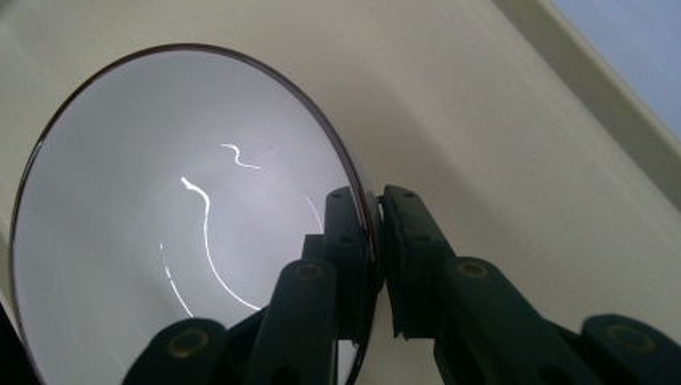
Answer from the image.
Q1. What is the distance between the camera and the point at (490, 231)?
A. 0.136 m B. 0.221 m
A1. A.

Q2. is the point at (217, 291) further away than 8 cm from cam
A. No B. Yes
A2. B.

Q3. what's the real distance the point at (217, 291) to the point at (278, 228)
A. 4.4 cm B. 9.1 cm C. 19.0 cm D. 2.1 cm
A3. A.

